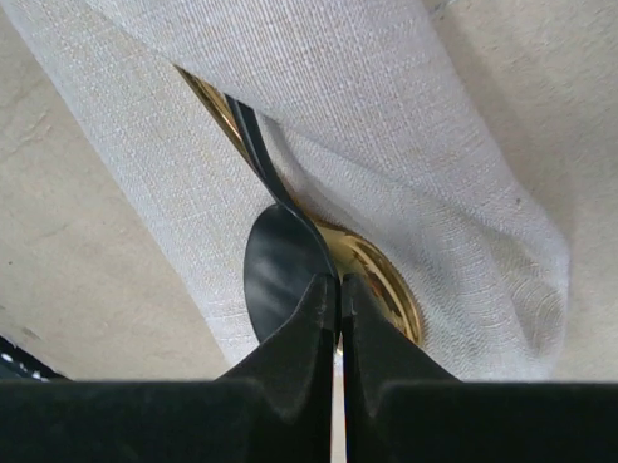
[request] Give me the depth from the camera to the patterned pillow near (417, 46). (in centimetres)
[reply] Can't see any patterned pillow
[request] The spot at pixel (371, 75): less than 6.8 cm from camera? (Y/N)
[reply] N
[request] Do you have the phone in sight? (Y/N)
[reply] N
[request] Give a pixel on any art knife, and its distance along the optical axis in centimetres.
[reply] No art knife in view
